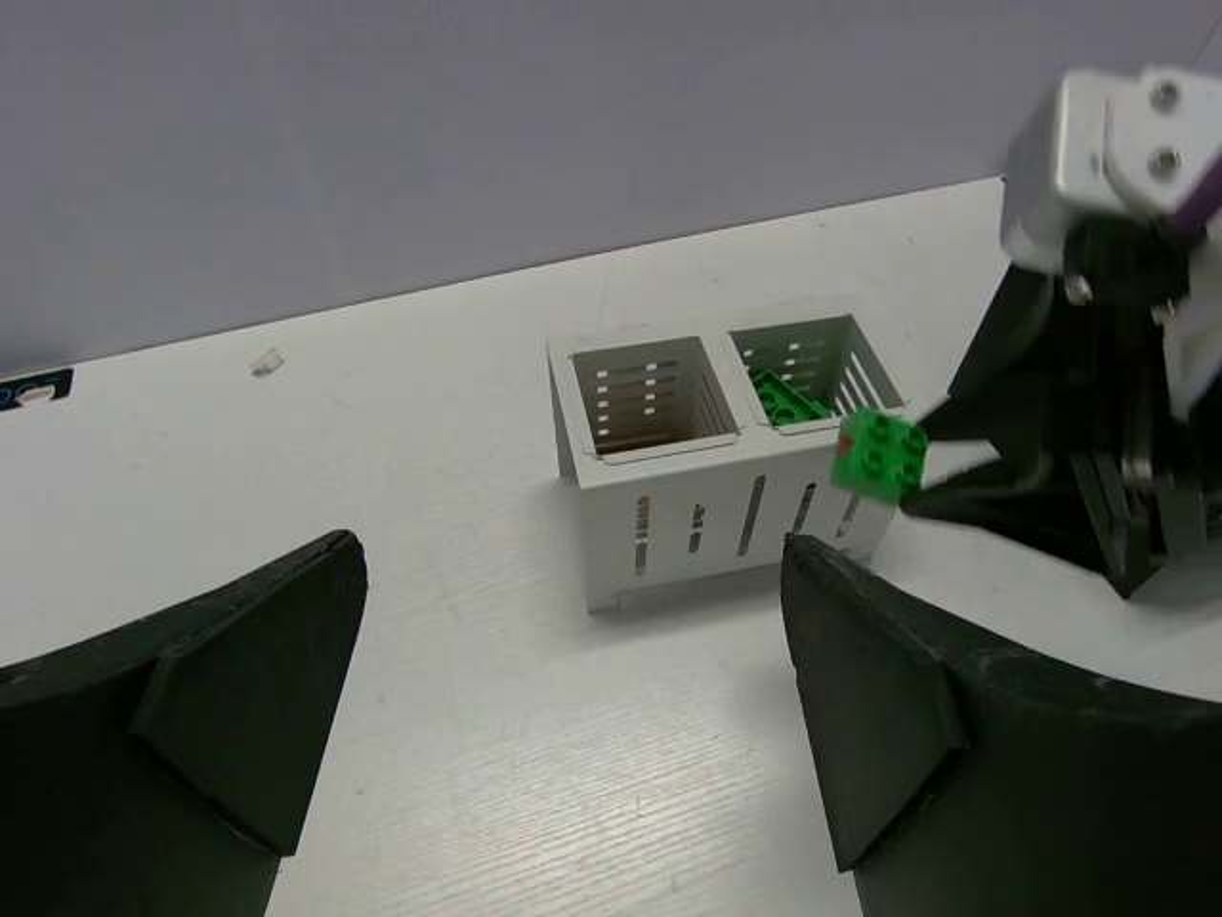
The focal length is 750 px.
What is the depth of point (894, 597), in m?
0.107
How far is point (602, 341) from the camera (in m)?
0.424
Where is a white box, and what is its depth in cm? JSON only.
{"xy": [694, 488], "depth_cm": 38.1}
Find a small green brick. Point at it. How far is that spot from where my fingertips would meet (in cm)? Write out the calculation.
Where the fingertips would meet: pixel (569, 550), depth ≈ 14.9 cm
Small green brick: pixel (881, 453), depth ≈ 30.5 cm
Ahead = object depth - fingertip depth = 30.5 - 14.9 = 15.6 cm
Right of the fingertips ≈ 12.2 cm
Down from the fingertips ≈ -2.2 cm
Straight-line distance = √(ahead² + right² + down²) = √(15.6² + 12.2² + (-2.2)²) = 19.9 cm
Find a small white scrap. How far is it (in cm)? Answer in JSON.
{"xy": [270, 362], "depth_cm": 60.3}
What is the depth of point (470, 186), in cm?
59.1
